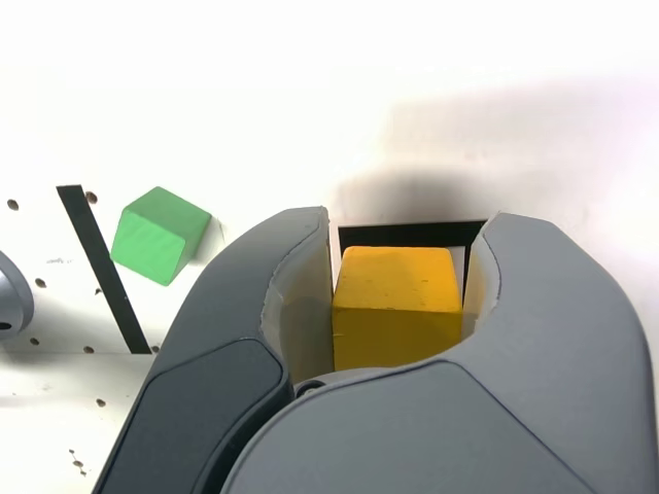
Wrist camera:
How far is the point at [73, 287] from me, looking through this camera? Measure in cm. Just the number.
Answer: 31.4
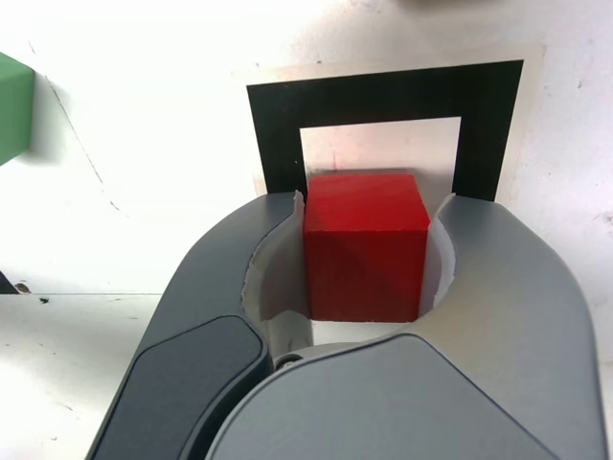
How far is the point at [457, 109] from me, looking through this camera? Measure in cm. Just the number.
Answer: 13.8
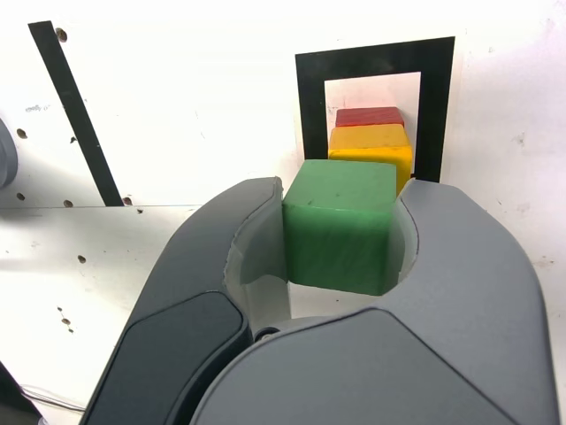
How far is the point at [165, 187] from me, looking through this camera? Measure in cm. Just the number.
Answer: 29.5
